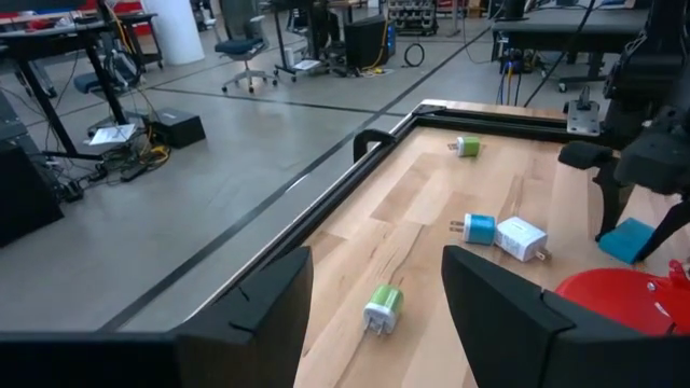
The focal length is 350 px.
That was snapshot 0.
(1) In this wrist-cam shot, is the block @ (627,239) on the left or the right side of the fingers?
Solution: right
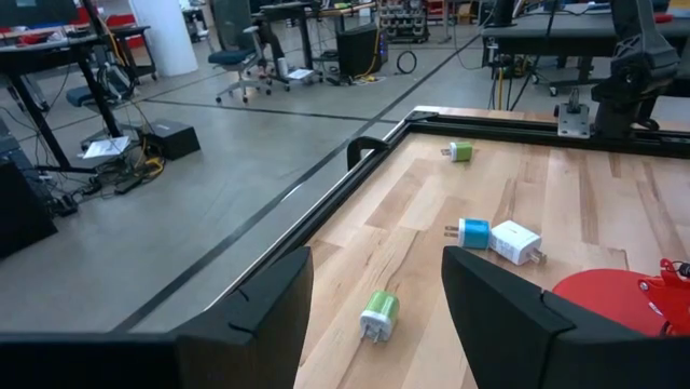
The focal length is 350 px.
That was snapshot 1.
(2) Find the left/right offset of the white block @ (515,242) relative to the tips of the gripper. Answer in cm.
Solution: 17.6 cm to the right
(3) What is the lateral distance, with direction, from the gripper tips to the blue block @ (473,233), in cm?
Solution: 13.9 cm to the right
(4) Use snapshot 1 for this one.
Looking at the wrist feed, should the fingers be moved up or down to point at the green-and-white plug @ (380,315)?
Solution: down
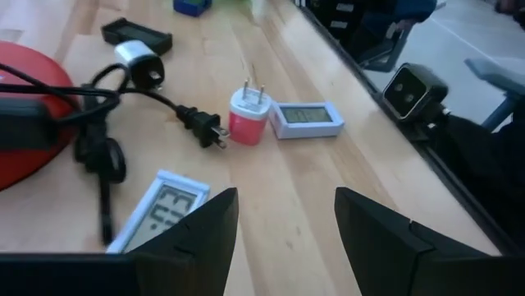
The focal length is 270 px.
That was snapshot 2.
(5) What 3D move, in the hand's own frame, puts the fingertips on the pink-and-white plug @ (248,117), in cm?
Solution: 2.2 cm to the left, then 1.1 cm up, then 9.7 cm forward
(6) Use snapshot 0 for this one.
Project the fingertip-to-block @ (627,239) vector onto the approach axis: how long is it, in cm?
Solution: 24.1 cm
